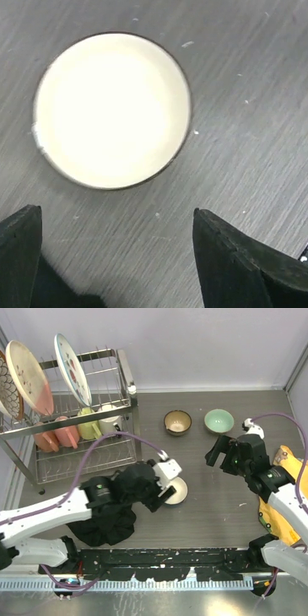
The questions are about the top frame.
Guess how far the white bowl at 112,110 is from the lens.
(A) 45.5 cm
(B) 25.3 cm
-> (B)
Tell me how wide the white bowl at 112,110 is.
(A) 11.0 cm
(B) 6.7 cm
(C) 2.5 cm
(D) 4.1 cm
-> (A)
